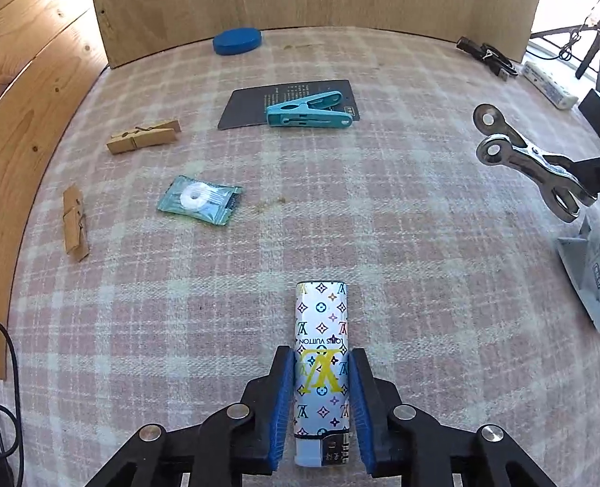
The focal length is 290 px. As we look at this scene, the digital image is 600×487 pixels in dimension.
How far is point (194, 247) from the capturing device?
0.153 meters

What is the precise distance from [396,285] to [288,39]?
0.268 metres

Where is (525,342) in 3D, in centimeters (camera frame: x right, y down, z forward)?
(13.1, 5.4, 12.7)

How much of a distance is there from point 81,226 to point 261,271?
12.8 cm

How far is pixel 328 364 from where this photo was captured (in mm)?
110

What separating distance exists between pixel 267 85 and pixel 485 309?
222 millimetres

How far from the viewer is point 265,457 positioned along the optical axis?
0.201ft

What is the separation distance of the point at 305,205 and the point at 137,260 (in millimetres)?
101

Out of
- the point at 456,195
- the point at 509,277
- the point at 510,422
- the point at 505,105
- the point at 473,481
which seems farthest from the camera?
the point at 505,105

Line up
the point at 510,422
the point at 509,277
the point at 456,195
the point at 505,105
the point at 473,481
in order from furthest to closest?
the point at 505,105 > the point at 456,195 > the point at 509,277 > the point at 510,422 > the point at 473,481

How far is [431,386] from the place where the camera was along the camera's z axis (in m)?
0.121

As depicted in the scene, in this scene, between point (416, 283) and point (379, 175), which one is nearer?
point (416, 283)

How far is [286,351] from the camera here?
0.111 m

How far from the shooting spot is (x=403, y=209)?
0.162 meters

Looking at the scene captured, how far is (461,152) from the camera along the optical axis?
0.607ft

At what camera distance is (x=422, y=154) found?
0.596ft

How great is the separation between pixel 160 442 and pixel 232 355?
0.234 feet

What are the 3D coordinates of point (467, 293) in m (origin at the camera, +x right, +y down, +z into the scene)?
(0.091, 0.025, 0.141)

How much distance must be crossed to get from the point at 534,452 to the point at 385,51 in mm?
358

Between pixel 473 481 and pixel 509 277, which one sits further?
pixel 509 277

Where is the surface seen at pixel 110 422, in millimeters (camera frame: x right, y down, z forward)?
(-106, 91, 113)

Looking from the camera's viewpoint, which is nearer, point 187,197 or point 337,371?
point 337,371

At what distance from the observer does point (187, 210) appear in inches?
6.23
